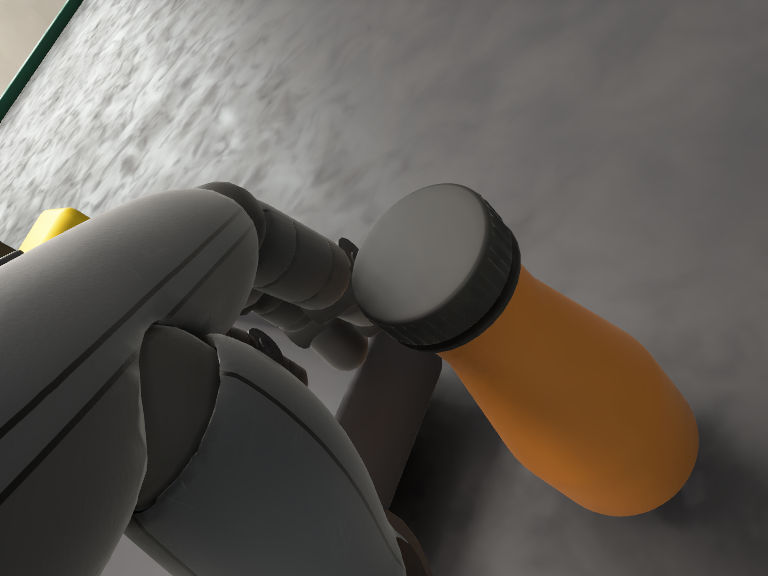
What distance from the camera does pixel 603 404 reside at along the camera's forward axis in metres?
0.16

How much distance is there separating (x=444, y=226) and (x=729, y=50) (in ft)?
0.75

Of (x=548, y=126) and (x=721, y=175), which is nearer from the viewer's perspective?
(x=721, y=175)

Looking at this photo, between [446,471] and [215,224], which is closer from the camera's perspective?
[215,224]

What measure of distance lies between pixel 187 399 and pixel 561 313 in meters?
0.10

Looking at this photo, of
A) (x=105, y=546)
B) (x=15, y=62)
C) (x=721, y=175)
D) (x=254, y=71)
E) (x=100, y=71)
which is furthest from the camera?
(x=15, y=62)

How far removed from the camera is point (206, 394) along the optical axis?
85 mm

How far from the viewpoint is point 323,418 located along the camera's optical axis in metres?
0.10

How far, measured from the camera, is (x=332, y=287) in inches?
6.46

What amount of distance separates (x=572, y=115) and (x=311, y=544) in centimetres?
28.6

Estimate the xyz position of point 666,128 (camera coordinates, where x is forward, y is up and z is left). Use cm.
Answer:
(29.0, 6.9, -12.3)

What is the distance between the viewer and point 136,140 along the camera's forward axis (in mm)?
689

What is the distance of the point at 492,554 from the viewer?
242 mm

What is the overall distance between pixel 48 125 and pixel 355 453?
3.256 feet

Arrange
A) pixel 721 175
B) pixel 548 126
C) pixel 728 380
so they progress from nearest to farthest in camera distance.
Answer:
pixel 728 380 → pixel 721 175 → pixel 548 126

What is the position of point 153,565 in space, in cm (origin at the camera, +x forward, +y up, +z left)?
(31.3, -13.1, 10.9)

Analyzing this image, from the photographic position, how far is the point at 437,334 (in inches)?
5.12

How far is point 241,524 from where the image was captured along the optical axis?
0.276ft

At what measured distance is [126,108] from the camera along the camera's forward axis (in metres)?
0.76

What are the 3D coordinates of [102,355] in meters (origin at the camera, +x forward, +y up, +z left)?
(0.075, -0.008, 0.032)

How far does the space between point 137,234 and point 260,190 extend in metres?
0.39

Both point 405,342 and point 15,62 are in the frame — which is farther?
point 15,62

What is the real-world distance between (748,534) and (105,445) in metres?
0.20
